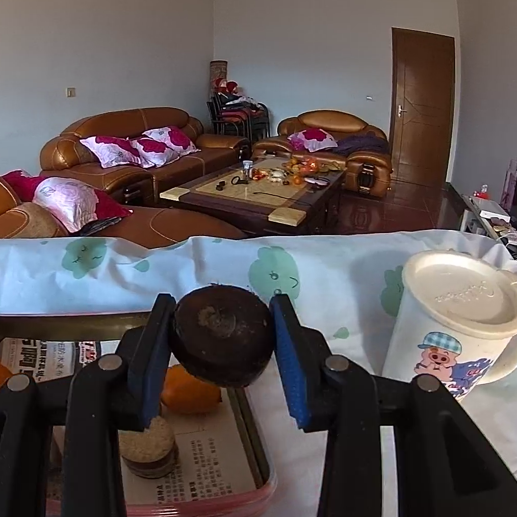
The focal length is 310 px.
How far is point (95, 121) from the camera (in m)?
2.58
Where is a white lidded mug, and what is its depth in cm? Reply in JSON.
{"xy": [459, 325], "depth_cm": 12.4}
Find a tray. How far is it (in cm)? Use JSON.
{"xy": [257, 437], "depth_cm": 16.0}
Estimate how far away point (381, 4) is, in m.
3.05
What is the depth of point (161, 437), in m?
0.14
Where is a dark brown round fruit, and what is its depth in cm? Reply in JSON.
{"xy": [222, 337], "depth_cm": 9.9}
